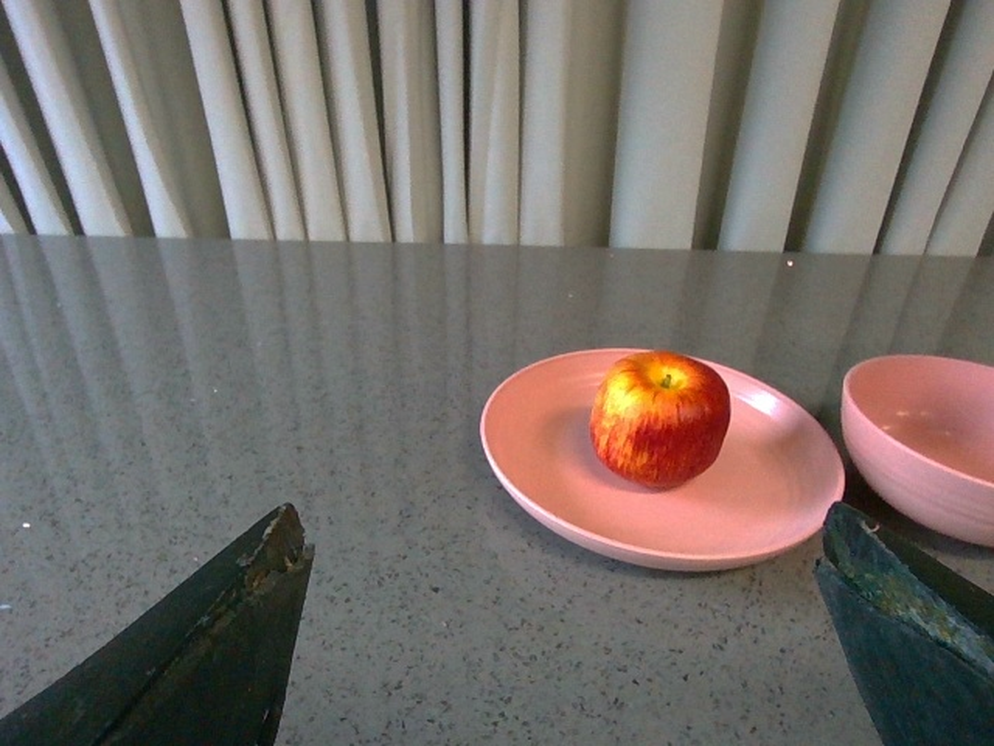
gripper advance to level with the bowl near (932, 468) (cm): 14.2
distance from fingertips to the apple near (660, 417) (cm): 21.3
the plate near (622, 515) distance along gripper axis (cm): 16.5
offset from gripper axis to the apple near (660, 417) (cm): right by 7.1, down by 9.6
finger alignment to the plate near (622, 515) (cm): right by 5.6, down by 14.9
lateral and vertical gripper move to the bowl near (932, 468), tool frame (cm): right by 18.7, down by 10.2
